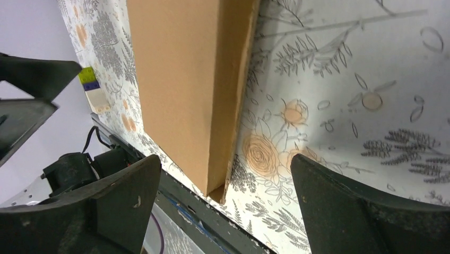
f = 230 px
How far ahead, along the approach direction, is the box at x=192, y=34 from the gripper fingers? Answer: 58 mm ahead.
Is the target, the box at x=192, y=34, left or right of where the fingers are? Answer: The box at x=192, y=34? left.
